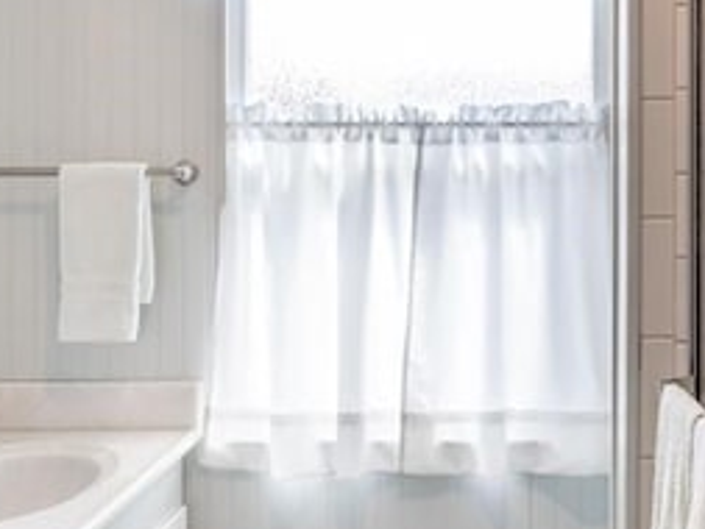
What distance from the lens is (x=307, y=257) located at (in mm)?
2127

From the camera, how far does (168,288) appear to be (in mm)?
2226

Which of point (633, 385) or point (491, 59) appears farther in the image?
point (491, 59)

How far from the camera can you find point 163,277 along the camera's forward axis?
7.30 ft

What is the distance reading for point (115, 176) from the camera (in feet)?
6.97

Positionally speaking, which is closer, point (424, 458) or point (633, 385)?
point (633, 385)

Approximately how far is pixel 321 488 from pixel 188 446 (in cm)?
32

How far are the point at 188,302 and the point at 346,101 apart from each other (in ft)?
1.85

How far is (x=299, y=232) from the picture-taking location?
2126 mm

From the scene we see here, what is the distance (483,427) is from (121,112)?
104 cm

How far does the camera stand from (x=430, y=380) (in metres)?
2.11

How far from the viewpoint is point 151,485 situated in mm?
1963

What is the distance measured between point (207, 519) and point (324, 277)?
597mm

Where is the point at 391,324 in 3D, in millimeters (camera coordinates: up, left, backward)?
(-126, -88, -2127)

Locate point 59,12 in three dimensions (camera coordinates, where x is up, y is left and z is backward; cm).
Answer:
(56, 64, -220)

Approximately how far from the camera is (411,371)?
2111mm

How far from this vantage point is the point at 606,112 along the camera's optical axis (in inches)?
80.2

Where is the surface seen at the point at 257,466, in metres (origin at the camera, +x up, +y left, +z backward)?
(-0.43, 0.20, -2.18)

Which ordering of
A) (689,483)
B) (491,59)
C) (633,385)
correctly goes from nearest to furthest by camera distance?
(689,483), (633,385), (491,59)

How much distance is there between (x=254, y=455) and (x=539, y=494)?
622mm

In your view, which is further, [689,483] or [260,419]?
[260,419]

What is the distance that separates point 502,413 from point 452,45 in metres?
0.79

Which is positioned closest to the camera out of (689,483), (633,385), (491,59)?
(689,483)
